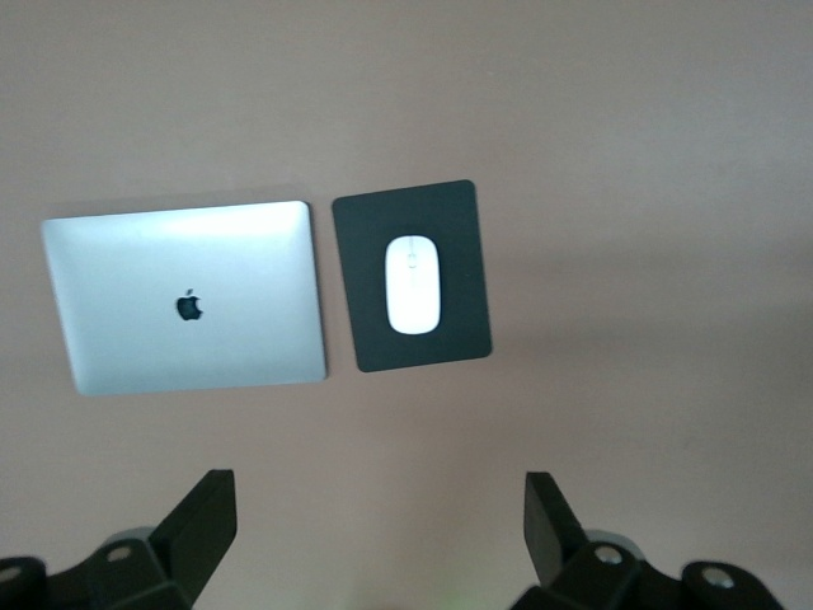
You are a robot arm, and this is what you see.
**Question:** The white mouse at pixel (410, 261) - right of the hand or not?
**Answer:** Yes

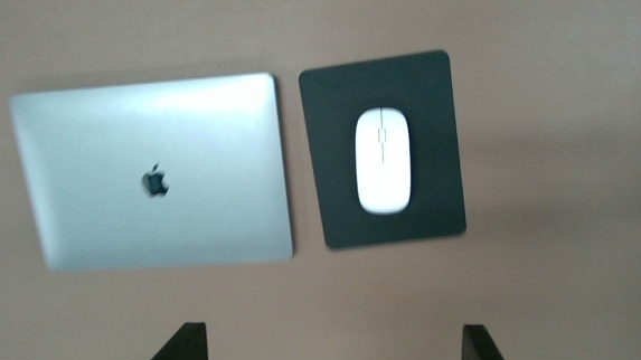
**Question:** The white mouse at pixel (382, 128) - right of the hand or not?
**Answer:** Yes

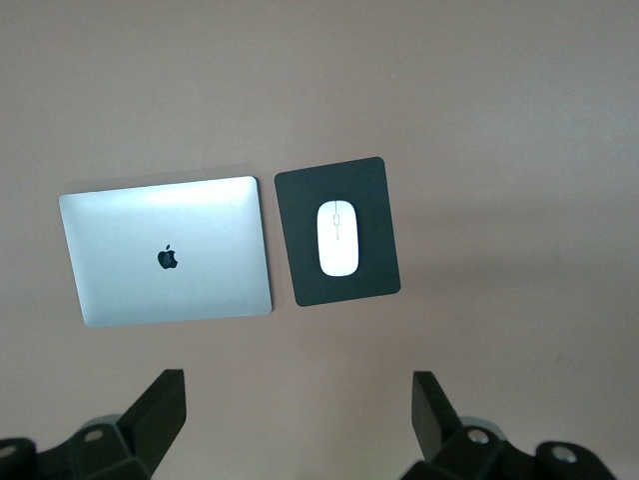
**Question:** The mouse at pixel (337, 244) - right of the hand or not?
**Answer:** Yes

